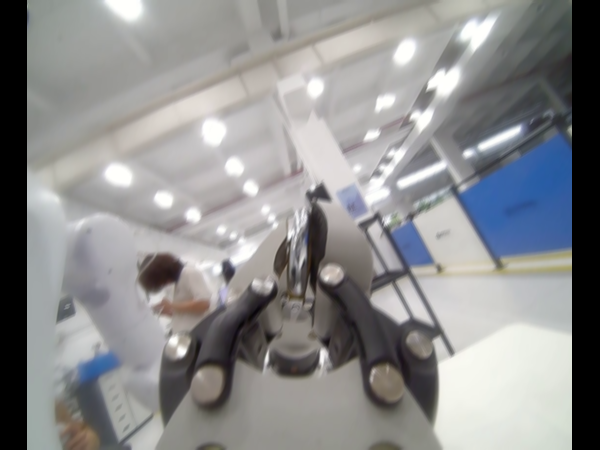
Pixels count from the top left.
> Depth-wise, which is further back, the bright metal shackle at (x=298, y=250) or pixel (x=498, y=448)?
pixel (x=498, y=448)
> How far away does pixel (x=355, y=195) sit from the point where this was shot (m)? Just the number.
3.95
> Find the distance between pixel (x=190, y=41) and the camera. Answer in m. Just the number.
3.33
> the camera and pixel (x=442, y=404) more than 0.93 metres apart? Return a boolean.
False
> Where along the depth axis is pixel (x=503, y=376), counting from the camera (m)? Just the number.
0.41
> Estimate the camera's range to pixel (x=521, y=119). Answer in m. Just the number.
5.59
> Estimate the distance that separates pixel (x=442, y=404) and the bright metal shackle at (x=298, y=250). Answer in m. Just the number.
0.54
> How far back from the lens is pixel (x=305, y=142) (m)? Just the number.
4.23
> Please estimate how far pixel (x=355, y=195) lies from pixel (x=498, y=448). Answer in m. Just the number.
3.81
